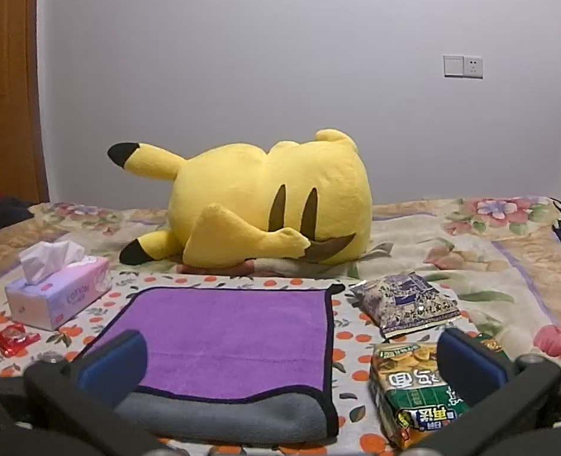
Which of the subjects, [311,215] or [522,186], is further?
[522,186]

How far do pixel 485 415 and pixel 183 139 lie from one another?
1961 mm

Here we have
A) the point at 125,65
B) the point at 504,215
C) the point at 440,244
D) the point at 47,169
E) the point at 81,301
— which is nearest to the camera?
the point at 81,301

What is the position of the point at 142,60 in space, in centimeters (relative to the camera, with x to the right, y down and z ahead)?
(-63.2, -76.1, 183.8)

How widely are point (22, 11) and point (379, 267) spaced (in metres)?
2.043

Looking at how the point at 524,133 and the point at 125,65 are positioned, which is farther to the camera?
the point at 125,65

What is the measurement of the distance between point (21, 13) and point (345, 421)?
2.235 metres

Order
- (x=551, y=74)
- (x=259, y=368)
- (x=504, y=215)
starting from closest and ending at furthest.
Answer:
(x=259, y=368), (x=504, y=215), (x=551, y=74)

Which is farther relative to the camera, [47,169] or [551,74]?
[47,169]

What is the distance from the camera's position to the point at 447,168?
1.783 meters

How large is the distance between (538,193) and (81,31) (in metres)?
2.281

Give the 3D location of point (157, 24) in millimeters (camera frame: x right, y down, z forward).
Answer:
(-560, -917, 1783)

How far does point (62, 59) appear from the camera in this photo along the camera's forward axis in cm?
188.4

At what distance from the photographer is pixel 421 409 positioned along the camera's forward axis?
0.332m

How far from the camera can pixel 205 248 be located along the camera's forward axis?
0.752m

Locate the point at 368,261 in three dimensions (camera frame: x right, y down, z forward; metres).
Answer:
(0.167, 0.063, 0.819)

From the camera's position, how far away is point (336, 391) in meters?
0.423

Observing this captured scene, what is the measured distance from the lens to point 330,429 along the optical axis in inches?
13.45

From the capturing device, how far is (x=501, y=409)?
0.217ft

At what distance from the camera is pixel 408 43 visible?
1.665 meters

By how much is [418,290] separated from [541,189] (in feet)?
5.052

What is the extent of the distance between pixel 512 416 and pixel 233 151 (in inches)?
31.75

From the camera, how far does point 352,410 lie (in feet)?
1.267
